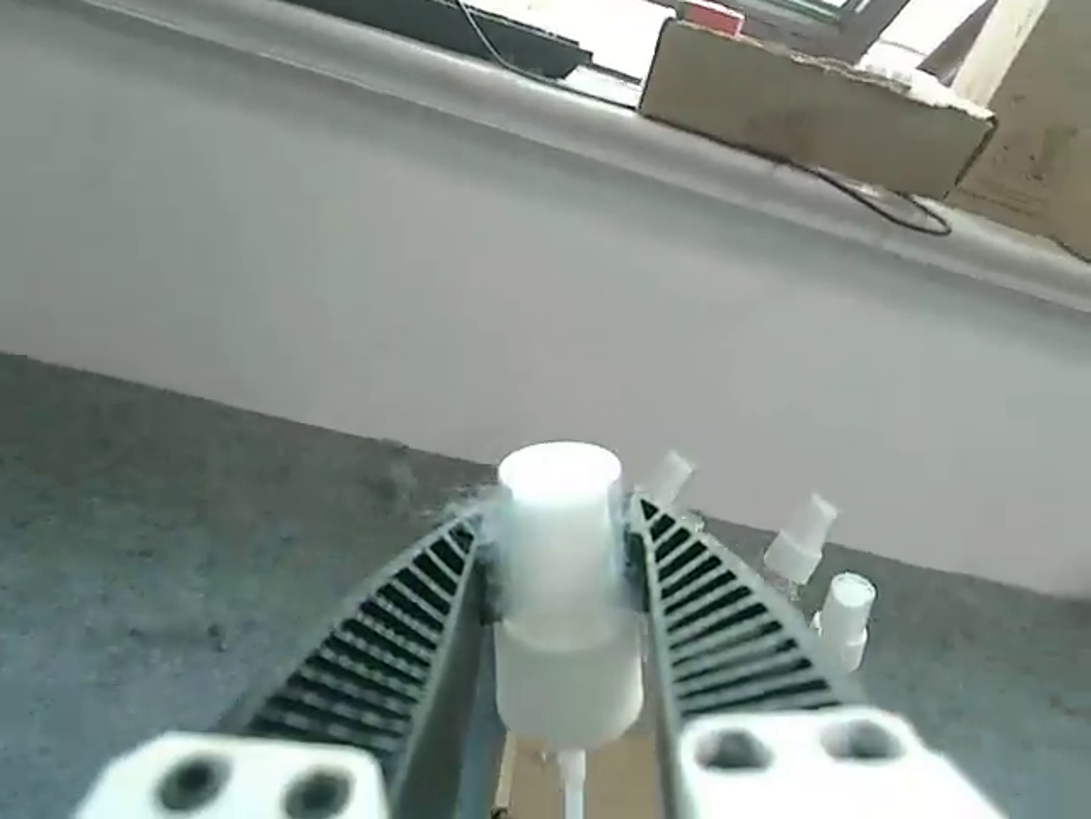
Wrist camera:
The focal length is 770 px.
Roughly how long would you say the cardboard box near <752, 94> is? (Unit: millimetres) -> About 172 millimetres.
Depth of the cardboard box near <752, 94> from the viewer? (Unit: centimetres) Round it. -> About 39 centimetres.
